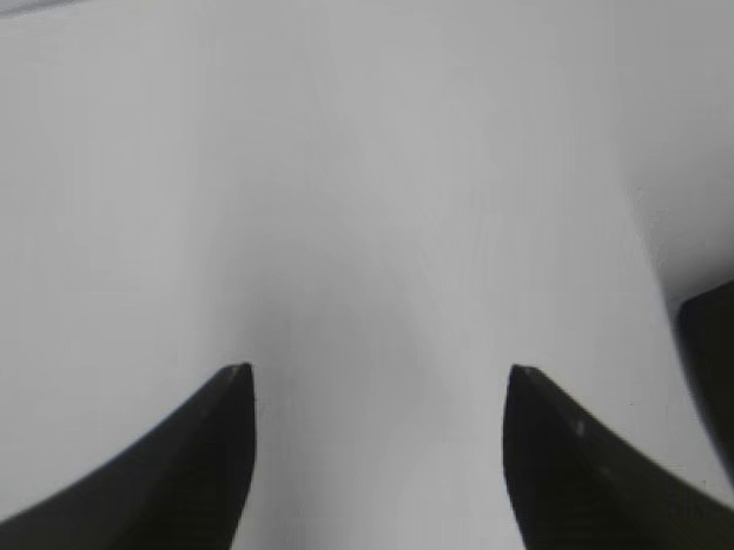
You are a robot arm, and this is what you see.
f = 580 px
is the bag at (711,345) further away than 620mm from cam Nope
For this image, determine the depth of the spot at pixel (24,371). Report lengths in mm. No need to be exact. 327
Which object, the spot at pixel (157,478) or the spot at pixel (40,463), has more distance to the camera? spot at pixel (40,463)
The spot at pixel (435,11) from the bag at (711,345), distance, in mm? No need to be exact. 245
